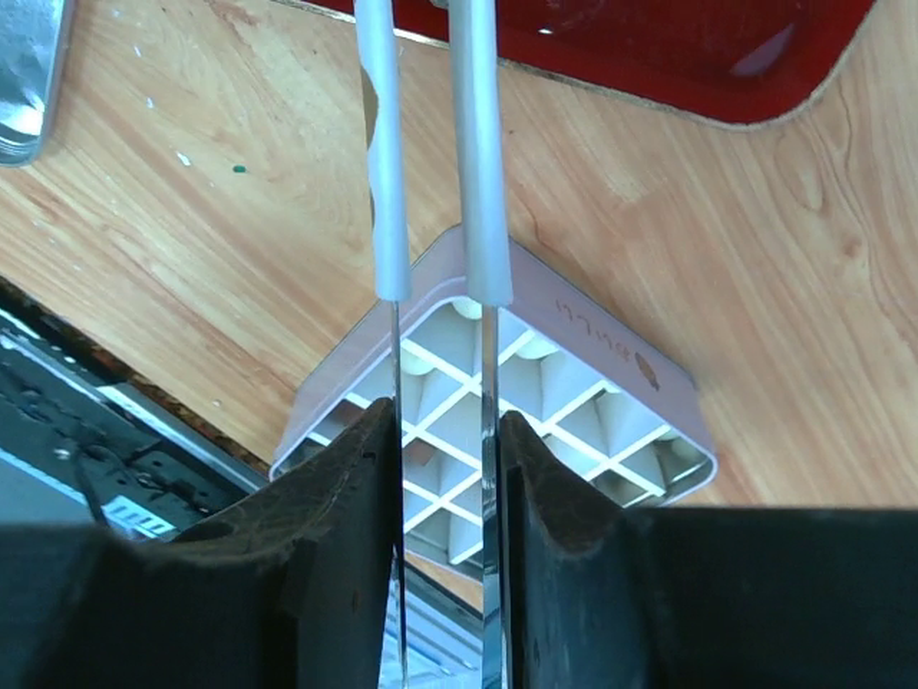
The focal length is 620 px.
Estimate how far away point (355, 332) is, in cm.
33.5
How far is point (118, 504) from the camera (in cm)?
45.8
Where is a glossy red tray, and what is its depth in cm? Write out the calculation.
Position in the image: (730, 61)
Opposite edges: (517, 62), (838, 62)
Size in the image = 838 - 517 = 321 px
Physical size ~ 11.6 cm
Distance = focal length * physical size / size in the image = 620 * 11.6 / 321 = 22.4 cm
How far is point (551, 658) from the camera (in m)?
0.064
